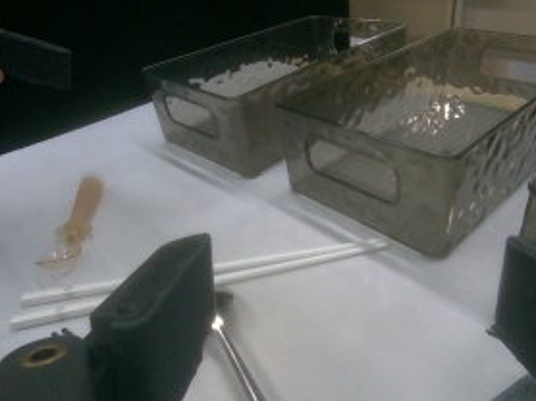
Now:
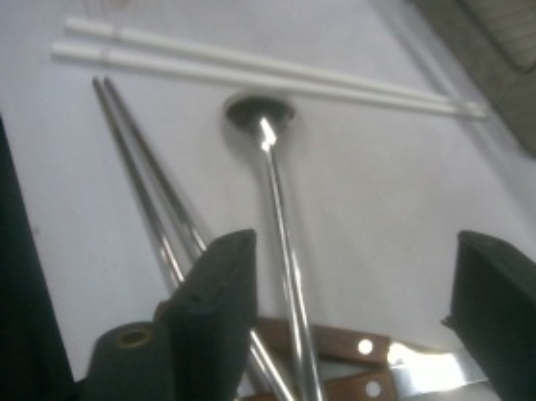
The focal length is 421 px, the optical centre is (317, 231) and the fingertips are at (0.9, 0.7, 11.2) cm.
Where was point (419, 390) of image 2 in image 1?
out of view
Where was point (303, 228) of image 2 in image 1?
[271, 385]
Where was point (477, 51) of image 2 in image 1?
[360, 205]
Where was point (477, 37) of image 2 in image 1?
[355, 196]
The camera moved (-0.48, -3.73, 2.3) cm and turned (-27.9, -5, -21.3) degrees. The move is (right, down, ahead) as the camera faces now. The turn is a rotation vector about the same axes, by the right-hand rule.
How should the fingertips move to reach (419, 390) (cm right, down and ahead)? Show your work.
Match in image 1: out of view, so can't triangulate
Depth ≈ 17.0 cm
Right of the camera = (x - centre x) · depth / focal length = (419 - 317) · 17.0 / 421 = 4.1 cm
Down from the camera = (y - centre y) · depth / focal length = (390 - 231) · 17.0 / 421 = 6.4 cm
From the fingertips = (right, down, depth) - fingertips = (4.1, 6.4, 17.0) - (0.9, 0.7, 11.2) = (3.2, 5.7, 5.8) cm
Would the fingertips close on that exact spot? no
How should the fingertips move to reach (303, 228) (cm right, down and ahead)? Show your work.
Match in image 1: (271, 385)
Lens distortion: small
With the camera's turn undone = (271, 385) rotated by (27.9, 5, 21.3) degrees = (296, 158)
Shift in y = 158 - 228 = -70 px
Pixels from centre = 158 - 231 = -73 px
Depth = (focal length · move down - pixels from centre · move ahead) / shift = (421 · (-3.73) - (-73) · 2.3) / (-70) = (-1570.33 - (-167.9)) / (-70) = -1402.43 / (-70) = 20.0 cm
Right of the camera = (x - centre x) · depth / focal length = (303 - 317) · 20.0 / 421 = -0.7 cm
Down from the camera = (y - centre y) · depth / focal length = (228 - 231) · 20.0 / 421 = -0.1 cm
From the fingertips = (right, down, depth) - fingertips = (-0.7, -0.1, 20.0) - (0.9, 0.7, 11.2) = (-1.6, -0.8, 8.8) cm
Would the fingertips close on that exact spot? no
